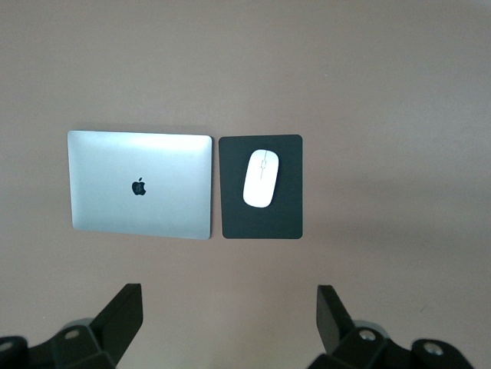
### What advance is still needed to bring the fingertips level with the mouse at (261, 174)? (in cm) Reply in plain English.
Roughly 41.4cm.

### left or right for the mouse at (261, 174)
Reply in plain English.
Looks like right.

